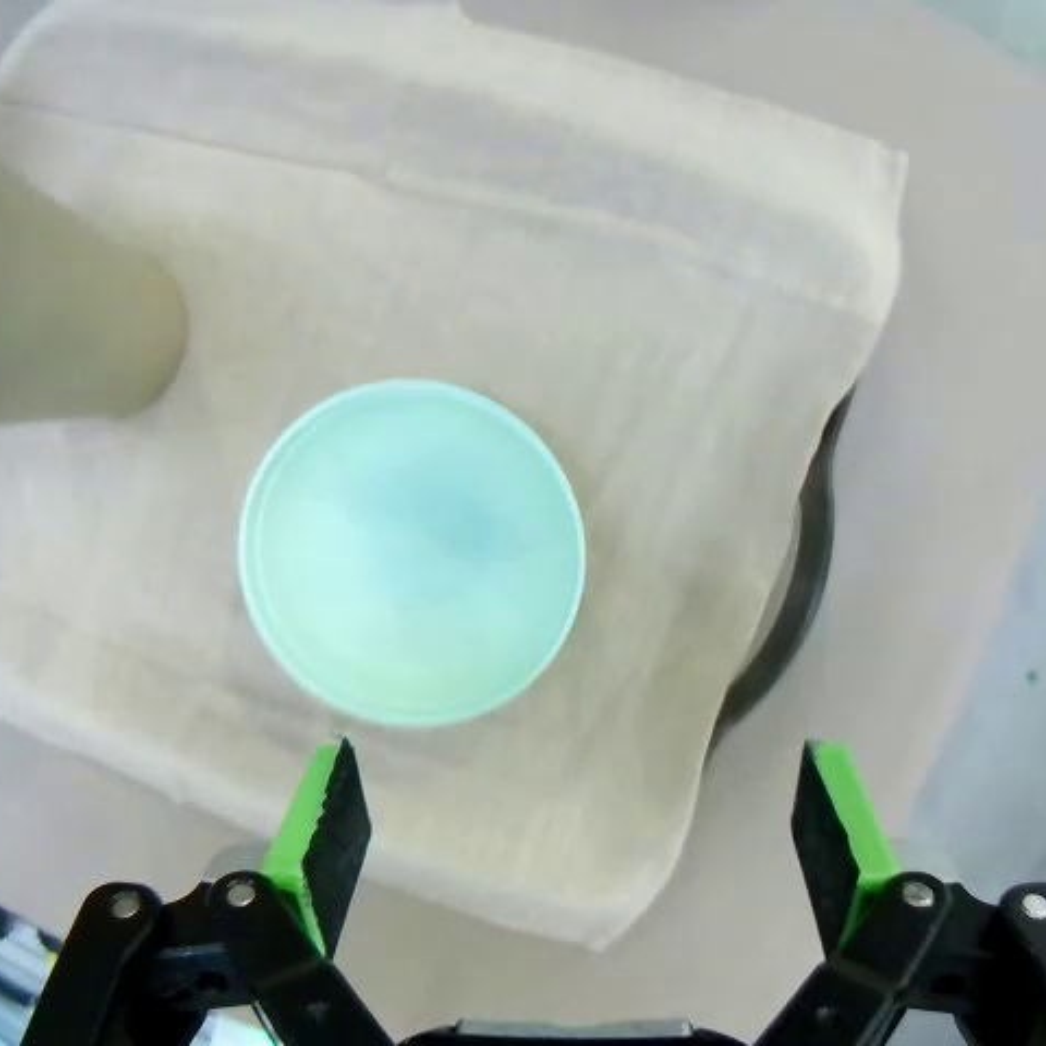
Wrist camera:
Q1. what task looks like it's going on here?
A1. the open gripper seems to be handling things around a cloth on a table, maybe about to pick something up.

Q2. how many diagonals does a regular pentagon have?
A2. a regular pentagon has five diagonals.

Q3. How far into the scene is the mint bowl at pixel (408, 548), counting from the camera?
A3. 270 millimeters

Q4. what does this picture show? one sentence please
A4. a gripper with black and green fingers is above a cream cloth that has a round, pale mint dish on it, with a dark curved edge peeking out from under the cloth.

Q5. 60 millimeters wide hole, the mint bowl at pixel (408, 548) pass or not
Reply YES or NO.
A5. NO

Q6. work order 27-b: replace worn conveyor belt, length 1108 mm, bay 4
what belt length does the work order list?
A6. 1108 mm

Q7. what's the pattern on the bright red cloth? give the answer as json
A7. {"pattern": "none, it looks plain", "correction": "the cloth is cream or off-white, not bright red"}

